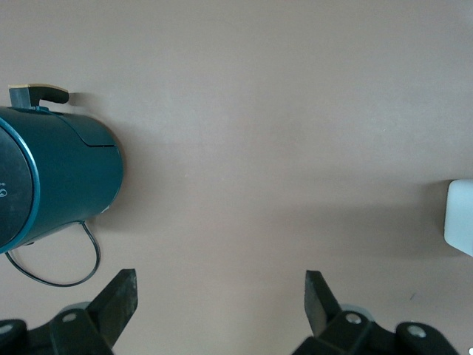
1. How far must the end effector move forward until its tips are level with the large dark teal cylinder?
About 10.5 inches.
2. To grab the large dark teal cylinder, do I steer left or right?
Left.
3. in gripper frame, up/down to the large dark teal cylinder?
Up by 2.4 inches.
